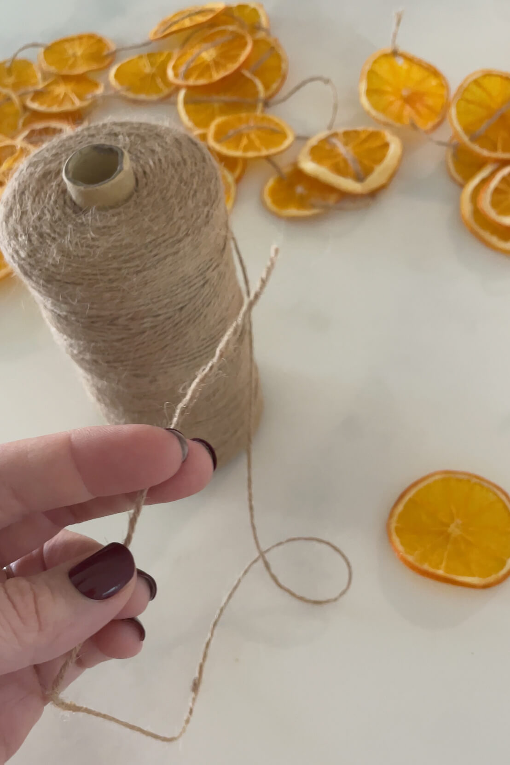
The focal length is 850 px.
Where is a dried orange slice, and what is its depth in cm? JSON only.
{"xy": [352, 158], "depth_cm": 52.5}
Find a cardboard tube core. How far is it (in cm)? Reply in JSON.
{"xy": [99, 176], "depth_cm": 32.6}
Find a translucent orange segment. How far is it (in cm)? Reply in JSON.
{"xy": [403, 90], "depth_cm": 55.7}
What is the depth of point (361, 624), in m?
0.40
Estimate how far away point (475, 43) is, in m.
0.60
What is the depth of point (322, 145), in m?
0.54
